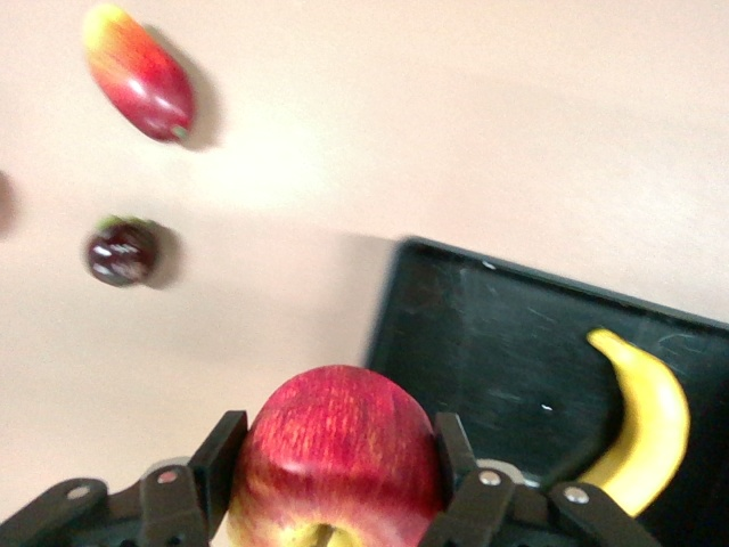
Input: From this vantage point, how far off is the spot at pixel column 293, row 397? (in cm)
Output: 13.5 cm from the camera.
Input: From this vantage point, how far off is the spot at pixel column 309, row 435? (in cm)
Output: 11.9 cm from the camera.
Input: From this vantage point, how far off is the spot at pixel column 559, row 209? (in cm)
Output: 36.2 cm from the camera.
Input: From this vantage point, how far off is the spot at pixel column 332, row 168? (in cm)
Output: 38.7 cm from the camera.
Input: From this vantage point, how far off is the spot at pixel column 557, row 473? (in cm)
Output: 39.0 cm from the camera.
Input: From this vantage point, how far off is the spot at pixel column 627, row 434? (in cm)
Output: 36.4 cm from the camera.
